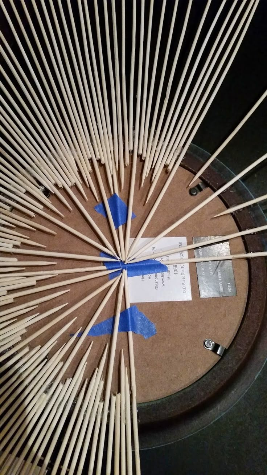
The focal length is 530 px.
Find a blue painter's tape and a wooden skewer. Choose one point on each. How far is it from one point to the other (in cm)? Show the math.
Blue painter's tape: at (126, 324), depth ≈ 54.3 cm
Wooden skewer: at (132, 383), depth ≈ 51.2 cm
Difference in the image plane ≈ 5.3 cm
Depth difference = 54.3 - 51.2 = 3.1 cm
Total distance = √(difference in the image plane² + depth difference²) = √(5.3² + 3.1²) = 6.1 cm
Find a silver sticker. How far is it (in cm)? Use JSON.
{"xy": [214, 270], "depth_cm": 57.0}
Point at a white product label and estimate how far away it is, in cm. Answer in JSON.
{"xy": [163, 280], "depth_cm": 56.5}
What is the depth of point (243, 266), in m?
0.57
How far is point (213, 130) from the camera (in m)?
0.72
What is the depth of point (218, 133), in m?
0.72
